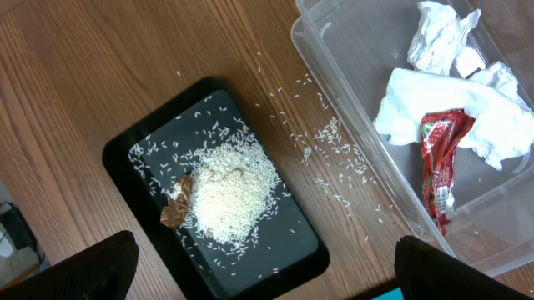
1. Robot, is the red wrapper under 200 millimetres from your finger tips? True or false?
False
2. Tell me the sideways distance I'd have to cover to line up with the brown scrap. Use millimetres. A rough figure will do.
117 millimetres to the left
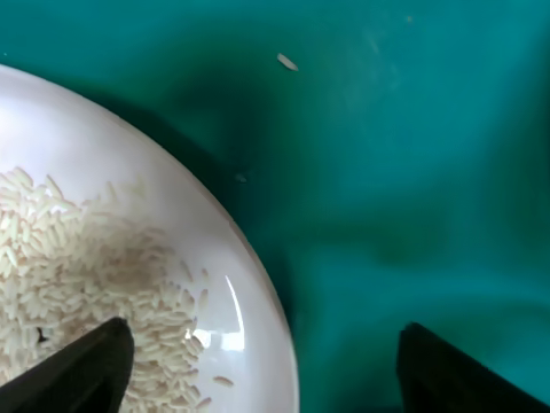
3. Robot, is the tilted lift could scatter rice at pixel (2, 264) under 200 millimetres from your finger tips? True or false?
True
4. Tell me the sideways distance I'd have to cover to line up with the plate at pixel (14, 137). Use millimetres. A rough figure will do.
70 millimetres to the left
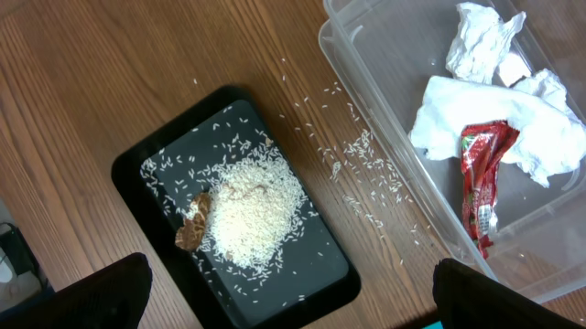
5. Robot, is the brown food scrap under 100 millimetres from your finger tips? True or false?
False
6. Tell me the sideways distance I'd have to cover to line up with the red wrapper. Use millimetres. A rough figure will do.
188 millimetres to the right
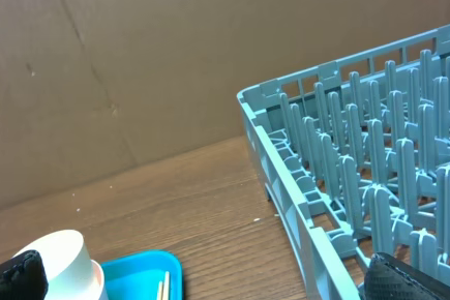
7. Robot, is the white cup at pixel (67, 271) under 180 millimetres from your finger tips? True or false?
False
